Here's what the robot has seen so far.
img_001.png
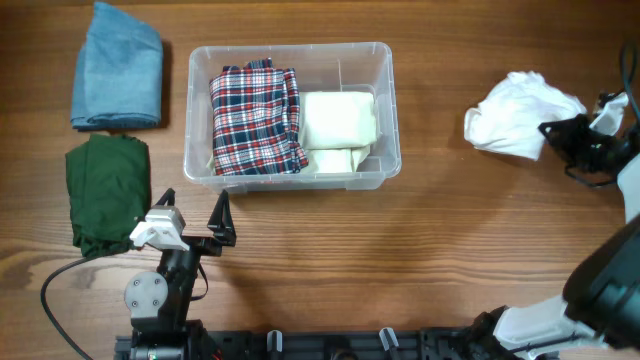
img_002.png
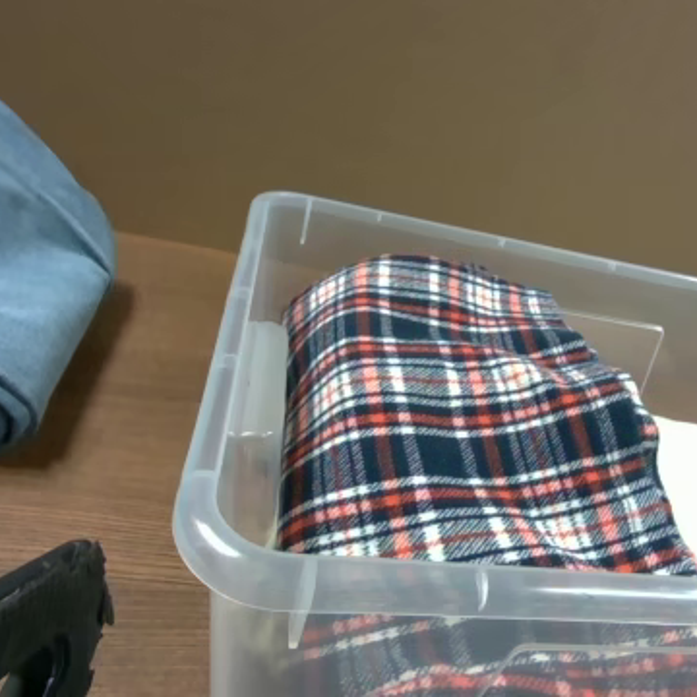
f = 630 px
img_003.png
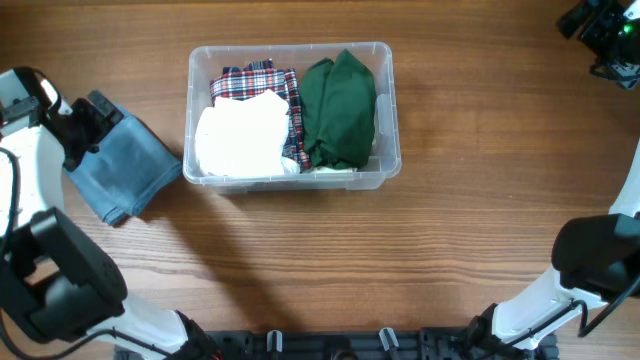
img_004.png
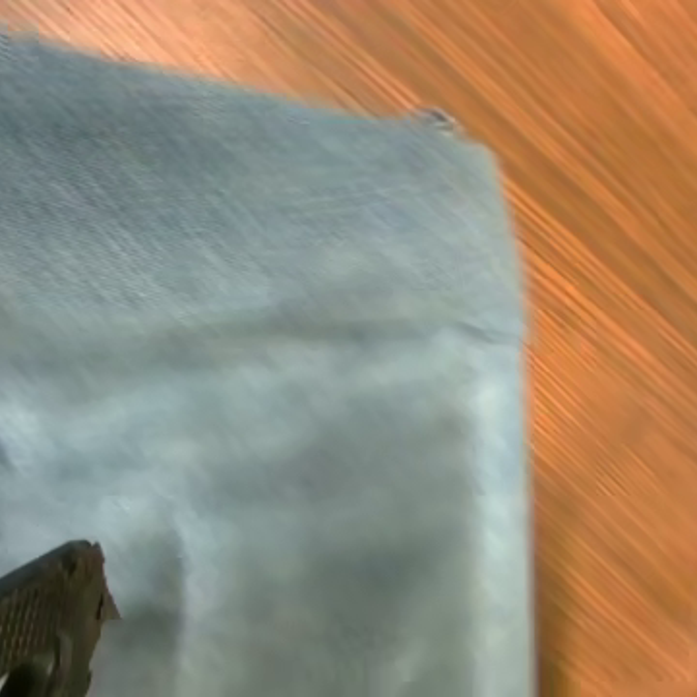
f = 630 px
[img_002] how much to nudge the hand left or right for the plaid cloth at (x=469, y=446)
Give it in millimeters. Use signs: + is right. 23
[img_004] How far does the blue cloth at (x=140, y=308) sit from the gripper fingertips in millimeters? 126
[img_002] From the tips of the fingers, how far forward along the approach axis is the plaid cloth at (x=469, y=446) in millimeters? 145
